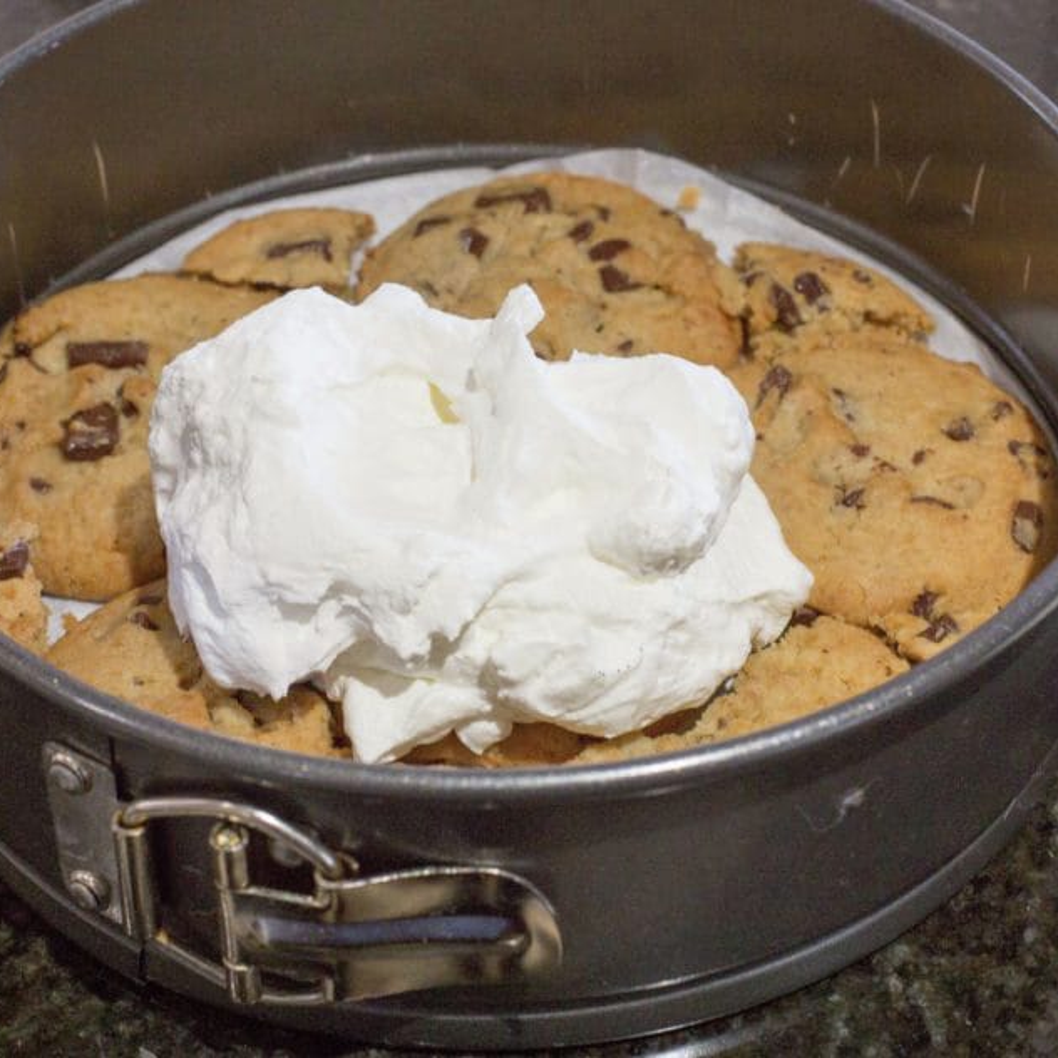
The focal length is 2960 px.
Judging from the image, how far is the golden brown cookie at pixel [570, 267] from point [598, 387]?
3.0 inches
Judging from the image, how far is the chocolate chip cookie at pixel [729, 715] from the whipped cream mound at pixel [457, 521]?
2.1 inches
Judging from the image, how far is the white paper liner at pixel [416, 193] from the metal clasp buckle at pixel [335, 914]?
8.0 inches
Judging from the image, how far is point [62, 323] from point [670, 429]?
4.9 inches
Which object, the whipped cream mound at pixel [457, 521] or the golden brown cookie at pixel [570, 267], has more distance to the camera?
The golden brown cookie
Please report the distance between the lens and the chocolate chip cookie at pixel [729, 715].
17.9 inches
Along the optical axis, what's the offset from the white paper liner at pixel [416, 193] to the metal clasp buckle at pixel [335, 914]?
-6.5 inches
